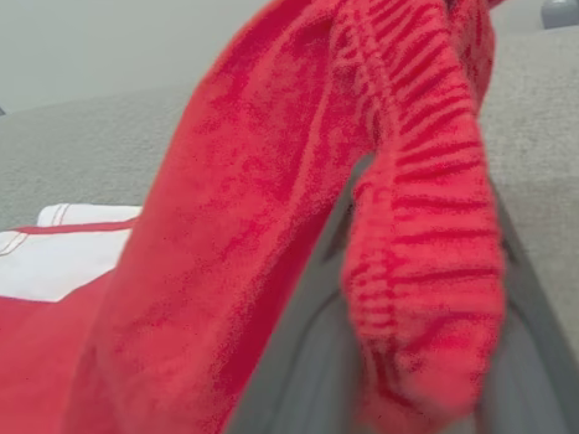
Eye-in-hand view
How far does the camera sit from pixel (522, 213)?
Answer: Somewhere near 20.7cm.
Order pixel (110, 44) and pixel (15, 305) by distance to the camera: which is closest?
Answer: Pixel (15, 305) is closer to the camera.
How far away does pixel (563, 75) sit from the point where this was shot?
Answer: Maybe 26.6cm.
